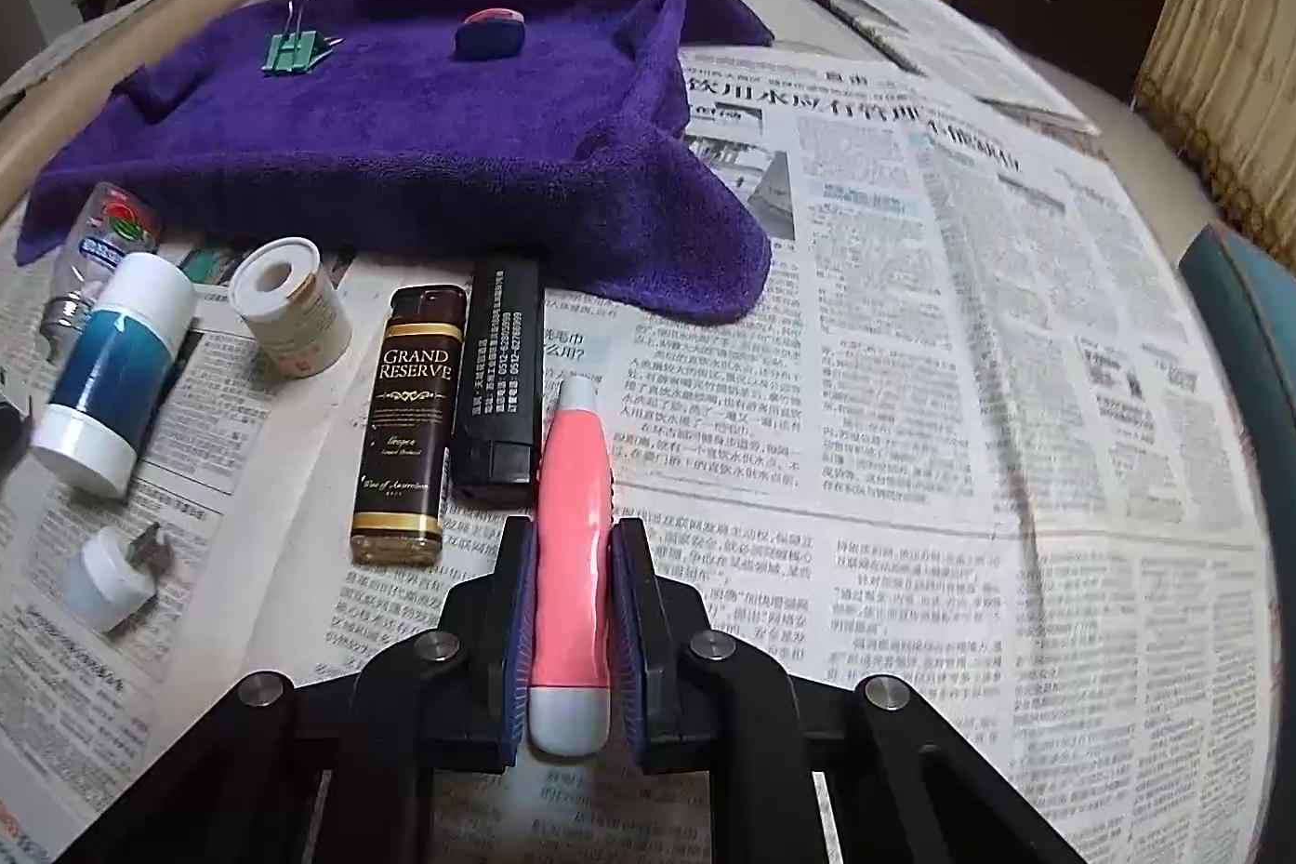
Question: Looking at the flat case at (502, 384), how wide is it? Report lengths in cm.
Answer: 2.2 centimetres.

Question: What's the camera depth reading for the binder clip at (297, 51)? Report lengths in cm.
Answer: 26.9 centimetres.

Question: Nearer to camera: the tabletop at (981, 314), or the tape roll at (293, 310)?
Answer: The tape roll.

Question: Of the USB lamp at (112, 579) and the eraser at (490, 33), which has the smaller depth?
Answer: The USB lamp.

